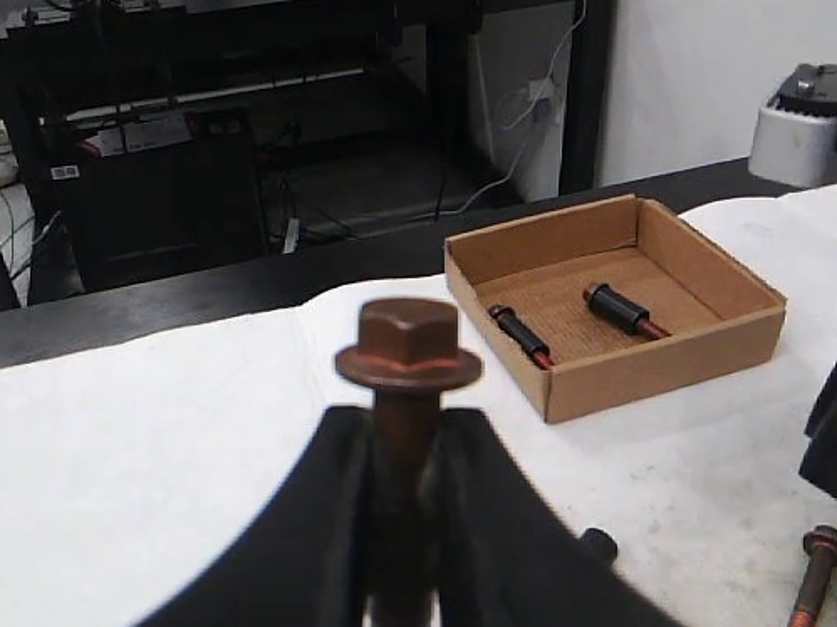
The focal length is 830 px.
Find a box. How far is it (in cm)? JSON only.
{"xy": [532, 265], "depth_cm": 59.9}
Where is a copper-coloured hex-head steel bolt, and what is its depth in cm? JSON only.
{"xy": [827, 545], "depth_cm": 37.5}
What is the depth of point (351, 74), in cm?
285.7
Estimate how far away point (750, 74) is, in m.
1.19
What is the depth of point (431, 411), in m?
0.11
